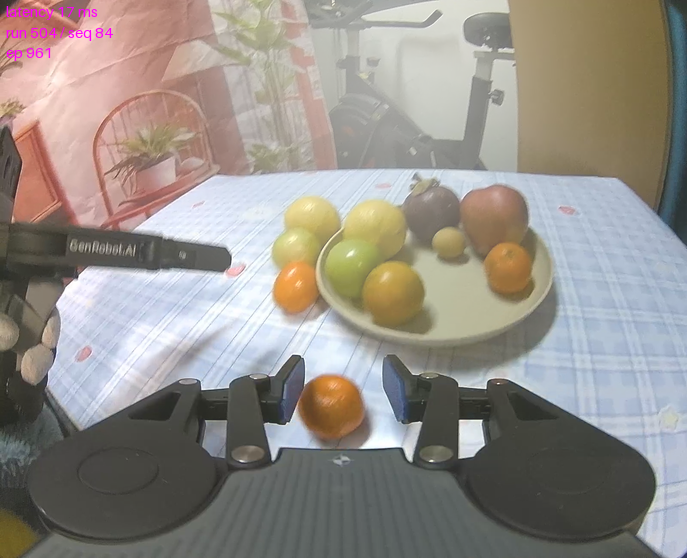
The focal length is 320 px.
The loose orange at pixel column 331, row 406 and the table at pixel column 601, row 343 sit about 0.20 metres from each other.
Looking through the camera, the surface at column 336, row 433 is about 0.14 metres away.
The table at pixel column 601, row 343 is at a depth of 0.17 metres.
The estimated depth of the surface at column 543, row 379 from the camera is 0.17 metres.
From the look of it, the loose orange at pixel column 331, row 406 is 0.14 metres from the camera.
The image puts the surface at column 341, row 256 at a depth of 0.24 metres.
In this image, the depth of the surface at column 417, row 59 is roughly 1.13 metres.
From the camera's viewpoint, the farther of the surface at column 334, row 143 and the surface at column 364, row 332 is the surface at column 334, row 143.
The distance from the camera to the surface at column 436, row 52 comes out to 1.04 metres.
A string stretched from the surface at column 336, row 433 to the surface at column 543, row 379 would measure 0.13 metres.
